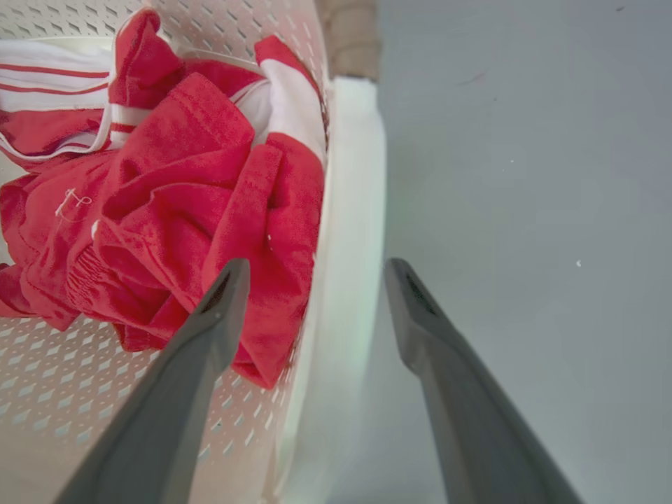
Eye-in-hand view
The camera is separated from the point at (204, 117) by 0.17 meters.
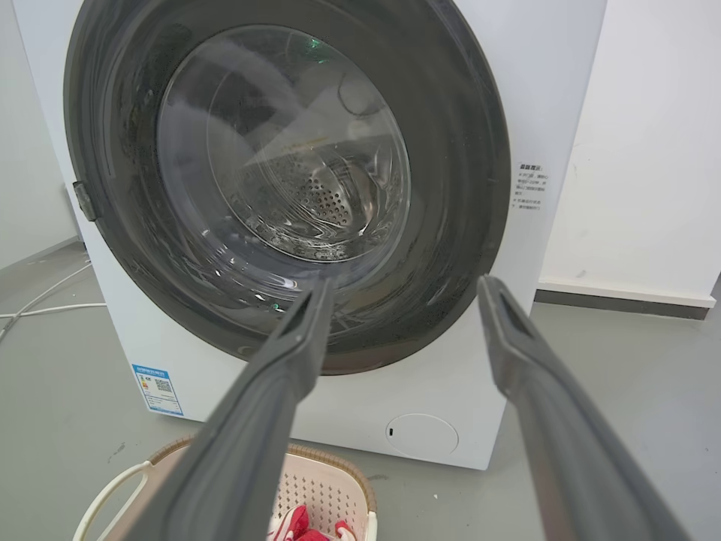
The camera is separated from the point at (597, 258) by 0.95 meters.
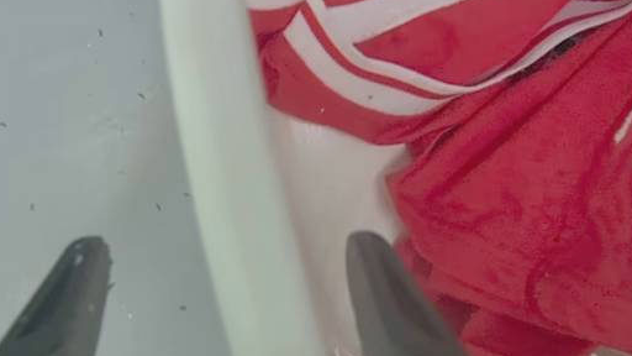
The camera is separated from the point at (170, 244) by 0.25 meters.
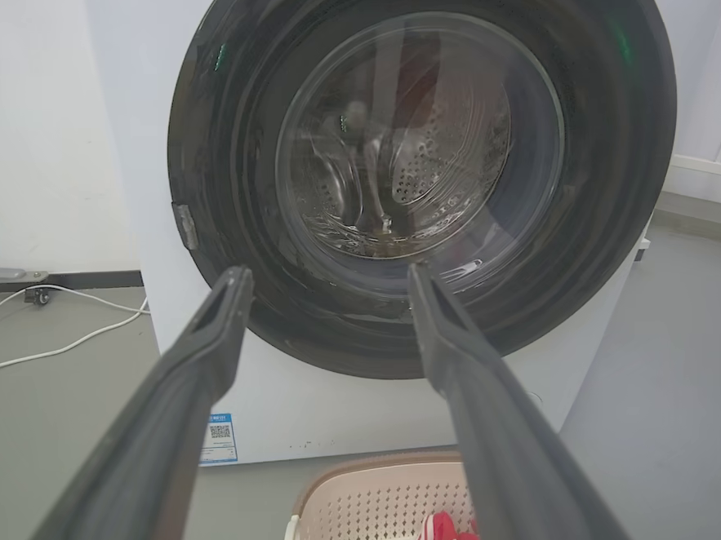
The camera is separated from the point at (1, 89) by 0.80 meters.
